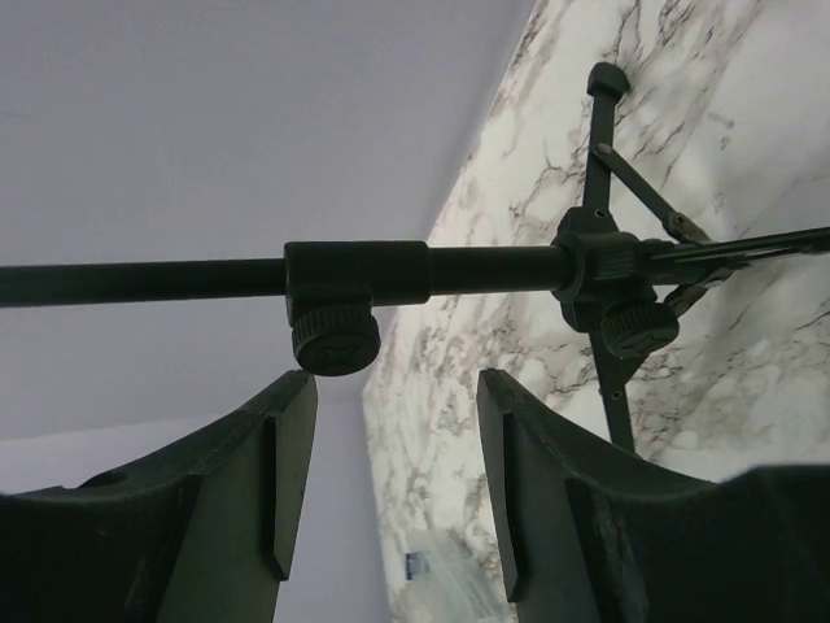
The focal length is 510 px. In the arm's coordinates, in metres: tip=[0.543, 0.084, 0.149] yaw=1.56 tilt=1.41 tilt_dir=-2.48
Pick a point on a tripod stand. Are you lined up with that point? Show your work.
Tripod stand: at (601, 271)
Spot straight below the gripper: (746, 365)
Offset right in the image ≈ 0.013 m, after correcting for the viewing angle (in raw pixels, the point is left of the landing spot)
Offset up in the image ≈ 0.032 m
Image right, in the arm's axes = (cos(yaw), sin(yaw)) = (cos(1.56), sin(1.56)) = (0.011, 1.000)
Image up, in the arm's axes = (-sin(yaw), cos(yaw)) = (-1.000, 0.011)
Move = offset right × image right + offset up × image up = 0.013 × (0.011, 1.000) + 0.032 × (-1.000, 0.011) = (-0.032, 0.013) m
Goal = tip + move = (0.543, 0.084) + (-0.032, 0.013) = (0.511, 0.097) m
Length of the move = √((-0.032)² + 0.013²) = 0.035 m
Lined up (within 0.02 m)? 0.035 ≥ 0.02, so no
